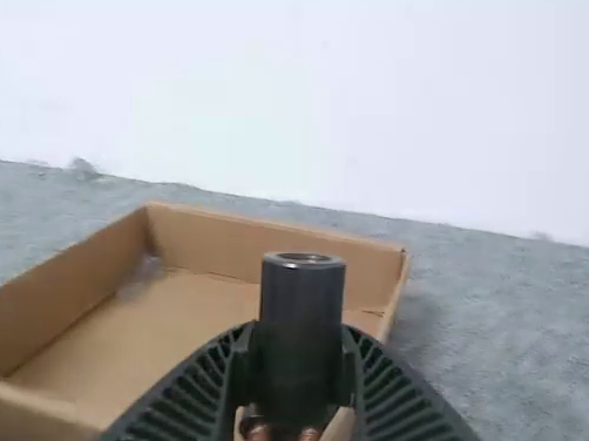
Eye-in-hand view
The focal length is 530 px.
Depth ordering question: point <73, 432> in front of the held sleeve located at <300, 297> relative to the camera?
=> No
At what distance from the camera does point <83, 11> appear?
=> Approximately 45.2 cm
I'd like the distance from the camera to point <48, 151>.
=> Approximately 52.1 cm
